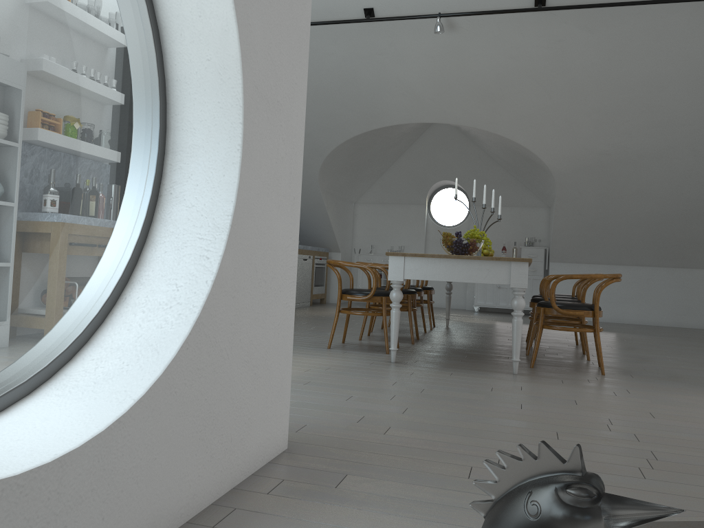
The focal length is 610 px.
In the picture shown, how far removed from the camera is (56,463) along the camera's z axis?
1.13m

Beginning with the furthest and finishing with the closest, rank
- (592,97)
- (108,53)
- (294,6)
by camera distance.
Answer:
(108,53)
(592,97)
(294,6)

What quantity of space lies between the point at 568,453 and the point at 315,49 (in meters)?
6.32

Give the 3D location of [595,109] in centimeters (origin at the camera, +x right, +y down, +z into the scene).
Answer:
(298, -167, 747)

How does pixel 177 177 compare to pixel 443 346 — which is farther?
pixel 443 346

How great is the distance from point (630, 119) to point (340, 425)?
21.0ft

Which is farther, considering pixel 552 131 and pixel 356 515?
pixel 552 131

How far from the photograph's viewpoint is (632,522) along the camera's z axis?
1024mm

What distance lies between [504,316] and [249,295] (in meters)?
8.37

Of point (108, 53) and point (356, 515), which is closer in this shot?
point (356, 515)

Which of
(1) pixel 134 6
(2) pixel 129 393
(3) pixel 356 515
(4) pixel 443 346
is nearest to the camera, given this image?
(2) pixel 129 393

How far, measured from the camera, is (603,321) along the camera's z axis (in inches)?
380

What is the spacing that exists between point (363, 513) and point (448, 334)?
4.98 metres

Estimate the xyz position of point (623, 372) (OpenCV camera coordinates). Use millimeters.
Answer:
(2006, 939, 4496)

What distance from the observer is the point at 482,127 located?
26.4 ft

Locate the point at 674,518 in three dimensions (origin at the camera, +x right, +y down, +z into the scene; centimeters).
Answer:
(94, 80, 178)

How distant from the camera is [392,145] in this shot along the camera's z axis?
982cm

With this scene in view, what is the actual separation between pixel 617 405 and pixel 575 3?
15.6 ft

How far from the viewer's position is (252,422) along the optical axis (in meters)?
1.95

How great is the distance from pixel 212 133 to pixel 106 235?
34.8 m

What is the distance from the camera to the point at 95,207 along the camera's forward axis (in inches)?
1336

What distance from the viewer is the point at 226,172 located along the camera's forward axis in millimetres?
1808

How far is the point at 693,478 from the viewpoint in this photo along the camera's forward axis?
2.15 meters
